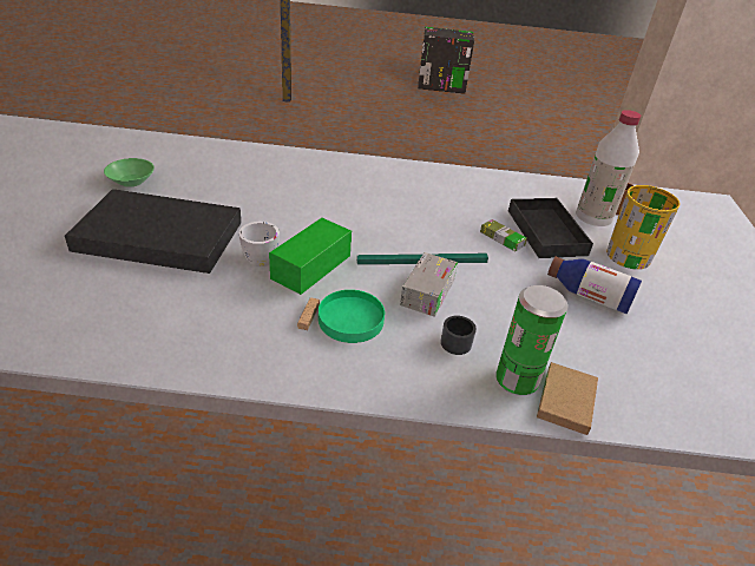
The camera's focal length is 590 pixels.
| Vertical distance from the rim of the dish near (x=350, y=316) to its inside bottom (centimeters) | 1.2 cm |
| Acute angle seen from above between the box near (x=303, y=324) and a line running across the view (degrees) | 78 degrees |
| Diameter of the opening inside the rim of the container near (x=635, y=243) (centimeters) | 7.2 cm |
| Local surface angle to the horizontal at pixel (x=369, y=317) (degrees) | 0 degrees |
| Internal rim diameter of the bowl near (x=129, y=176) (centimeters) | 7.7 cm |
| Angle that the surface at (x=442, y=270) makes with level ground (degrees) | 0 degrees |
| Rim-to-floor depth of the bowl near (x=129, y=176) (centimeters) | 2.2 cm |
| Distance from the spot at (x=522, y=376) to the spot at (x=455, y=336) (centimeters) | 9.6 cm |
